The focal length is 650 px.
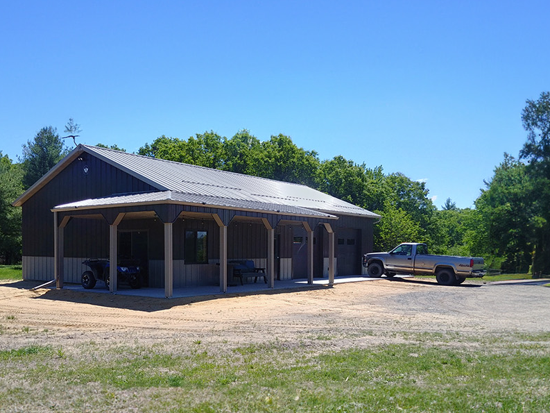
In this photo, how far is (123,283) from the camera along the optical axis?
20.4m

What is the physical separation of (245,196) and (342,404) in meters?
18.9

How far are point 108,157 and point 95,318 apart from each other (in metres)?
9.37

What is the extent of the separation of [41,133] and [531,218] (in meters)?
38.8

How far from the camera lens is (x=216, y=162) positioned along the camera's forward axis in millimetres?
51358

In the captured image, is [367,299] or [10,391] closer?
[10,391]

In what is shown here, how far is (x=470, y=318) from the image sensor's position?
14.3 meters

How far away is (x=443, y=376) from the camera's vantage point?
7.49 meters

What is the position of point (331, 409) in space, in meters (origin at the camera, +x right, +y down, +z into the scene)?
(0.49, 1.80, 5.87)

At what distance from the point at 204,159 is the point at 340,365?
43964 millimetres

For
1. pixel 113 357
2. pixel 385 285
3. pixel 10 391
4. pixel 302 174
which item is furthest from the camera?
pixel 302 174

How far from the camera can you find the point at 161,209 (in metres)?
17.2

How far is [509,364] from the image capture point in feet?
27.5

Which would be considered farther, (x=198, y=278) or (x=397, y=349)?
(x=198, y=278)

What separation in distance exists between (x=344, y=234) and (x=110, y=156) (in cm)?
1173

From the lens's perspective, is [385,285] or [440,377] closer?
[440,377]

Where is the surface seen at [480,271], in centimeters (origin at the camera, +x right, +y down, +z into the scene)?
(787, 253, 2604)

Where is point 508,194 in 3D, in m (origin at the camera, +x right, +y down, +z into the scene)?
(17.51, -0.89, 51.20)

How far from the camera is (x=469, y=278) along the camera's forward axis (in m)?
29.8

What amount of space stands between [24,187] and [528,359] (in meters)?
43.5

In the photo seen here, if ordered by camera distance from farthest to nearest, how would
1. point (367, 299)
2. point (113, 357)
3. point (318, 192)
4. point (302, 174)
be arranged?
point (302, 174) > point (318, 192) > point (367, 299) > point (113, 357)

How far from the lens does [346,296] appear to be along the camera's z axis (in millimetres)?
20187

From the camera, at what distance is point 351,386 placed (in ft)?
22.6
